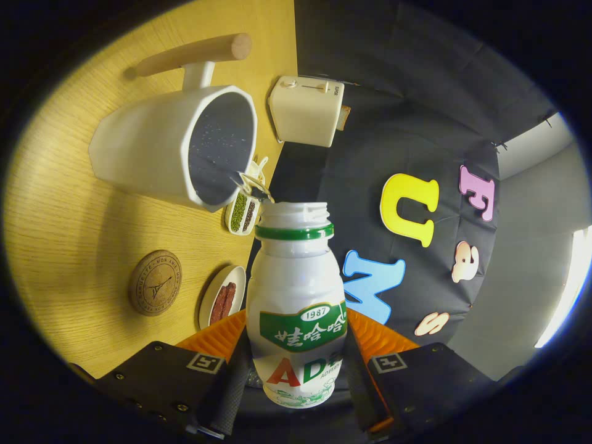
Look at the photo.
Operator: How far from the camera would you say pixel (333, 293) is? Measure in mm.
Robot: Approximately 91 millimetres.
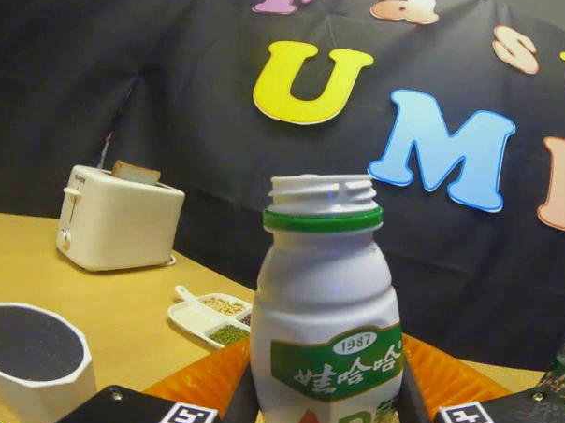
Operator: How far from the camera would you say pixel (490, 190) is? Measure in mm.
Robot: Approximately 640 millimetres.
